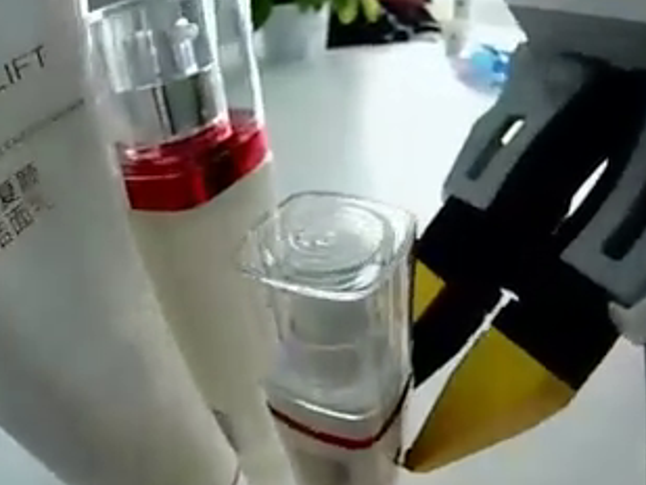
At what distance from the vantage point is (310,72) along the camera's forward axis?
0.77 metres

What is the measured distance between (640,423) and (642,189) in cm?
13.8

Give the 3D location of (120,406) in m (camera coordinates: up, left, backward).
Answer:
(-0.030, 0.040, -0.075)

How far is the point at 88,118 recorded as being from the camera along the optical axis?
0.07 metres

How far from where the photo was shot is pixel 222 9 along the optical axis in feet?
0.30

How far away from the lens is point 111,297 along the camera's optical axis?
74 mm

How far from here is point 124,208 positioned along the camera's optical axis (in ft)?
0.26

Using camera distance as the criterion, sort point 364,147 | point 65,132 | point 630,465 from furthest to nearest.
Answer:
1. point 364,147
2. point 630,465
3. point 65,132

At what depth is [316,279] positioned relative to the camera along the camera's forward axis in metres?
0.07

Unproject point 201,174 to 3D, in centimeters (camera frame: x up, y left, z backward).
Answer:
(1.5, 2.7, -9.5)

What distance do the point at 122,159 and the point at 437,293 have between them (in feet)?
0.29

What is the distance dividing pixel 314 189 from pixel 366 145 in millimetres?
96

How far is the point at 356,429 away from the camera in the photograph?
83mm

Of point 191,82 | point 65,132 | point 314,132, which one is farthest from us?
point 314,132

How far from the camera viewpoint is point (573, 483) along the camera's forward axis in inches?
5.37

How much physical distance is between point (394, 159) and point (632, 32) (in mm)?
317

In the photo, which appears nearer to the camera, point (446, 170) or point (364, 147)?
point (446, 170)

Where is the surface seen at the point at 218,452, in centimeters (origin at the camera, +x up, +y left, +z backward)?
(-5.7, 3.0, -11.0)

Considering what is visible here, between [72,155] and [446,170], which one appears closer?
[72,155]

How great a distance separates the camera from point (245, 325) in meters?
0.12

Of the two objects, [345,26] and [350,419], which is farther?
[345,26]

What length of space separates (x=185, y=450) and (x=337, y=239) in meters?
0.06

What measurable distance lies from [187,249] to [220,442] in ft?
0.19
